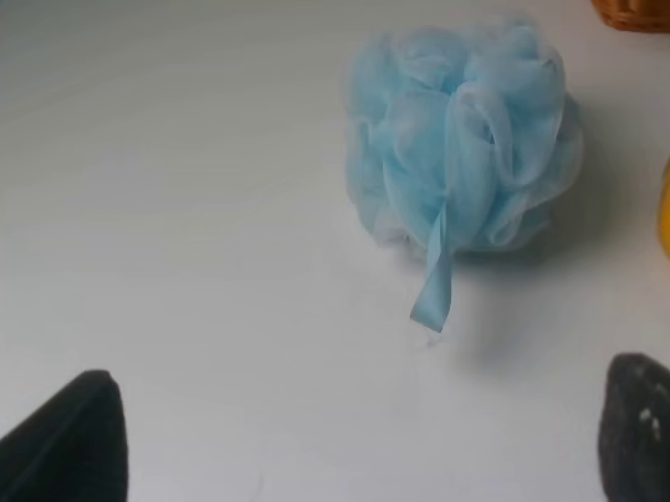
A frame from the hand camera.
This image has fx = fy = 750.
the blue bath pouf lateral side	Right.
